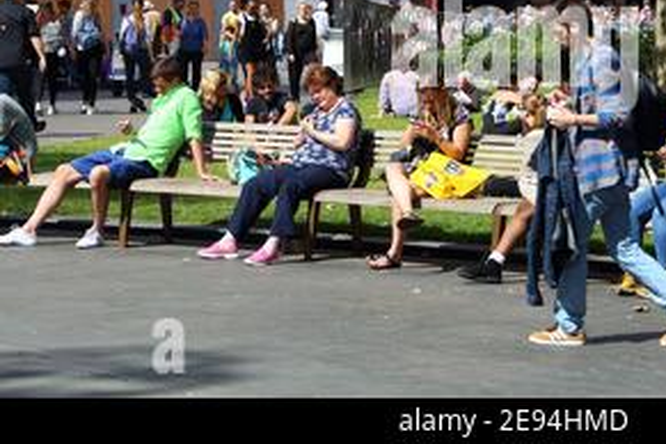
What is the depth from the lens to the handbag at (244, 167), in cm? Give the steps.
Opposite edges: (229, 176), (258, 153)
True size parallel to the image plane ≈ 28.2 cm
Size in pixels = √((258 - 229)² + (176 - 153)²) = 37 px
Focal length ≈ 2200 px
Depth = focal length · true size / size in pixels = 2200 · 28.2 / 37 = 1676.8 cm
